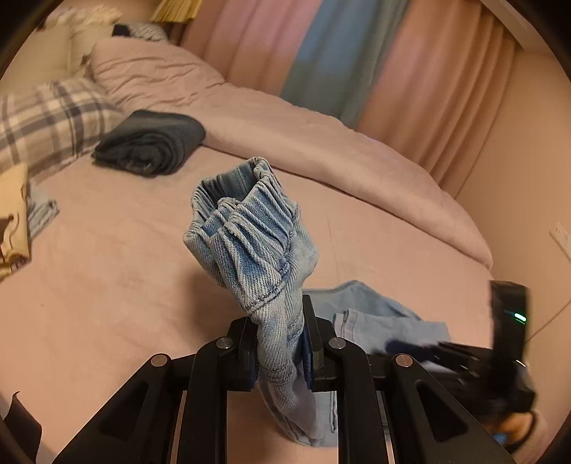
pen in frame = NO
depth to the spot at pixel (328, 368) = 6.9 centimeters
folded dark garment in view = YES
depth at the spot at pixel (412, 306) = 32.2 centimeters
